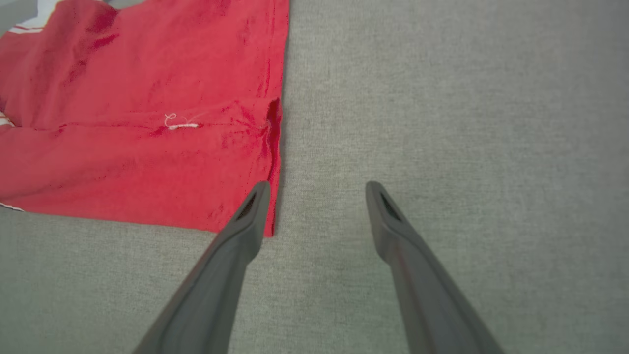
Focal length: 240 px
### camera to pixel (149, 177) distance pls
184 mm

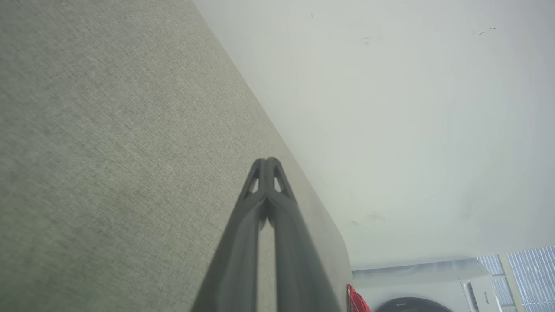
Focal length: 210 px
### camera to pixel (138, 148) distance pls
171 mm

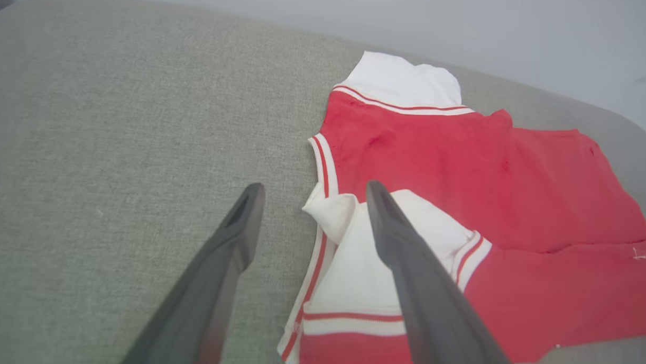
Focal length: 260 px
### camera to pixel (302, 20) distance pls
469 mm

